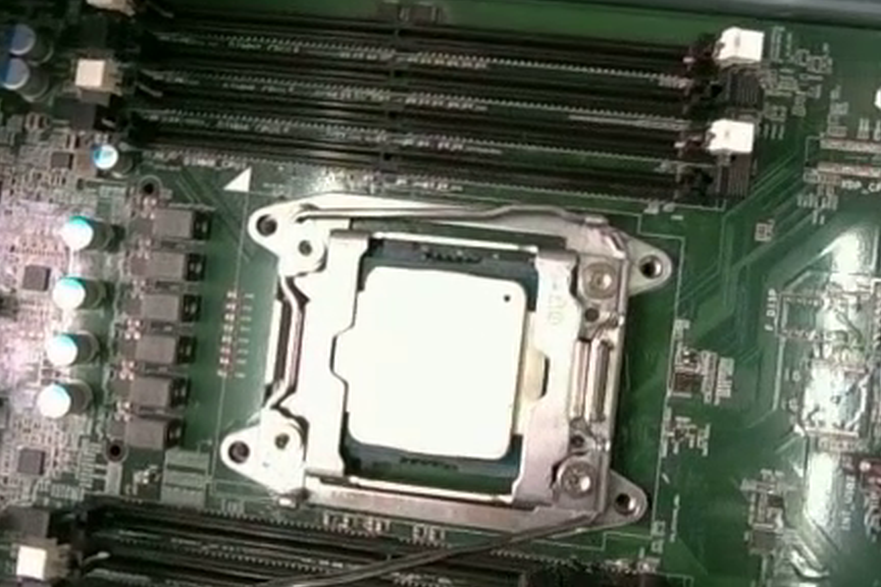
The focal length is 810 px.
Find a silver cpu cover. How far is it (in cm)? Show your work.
Pixel: (447, 335)
Opposite edges: (269, 342), (618, 379)
Apparent span = sqrt((618 - 269)^2 + (379 - 342)^2) = 351 px
Physical span ≈ 8.3 cm
Distance = focal length * physical span / apparent span = 810 * 8.3 / 351 = 19.2 cm
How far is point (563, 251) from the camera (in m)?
0.188
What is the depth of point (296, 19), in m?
0.201
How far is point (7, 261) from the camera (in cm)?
20.6
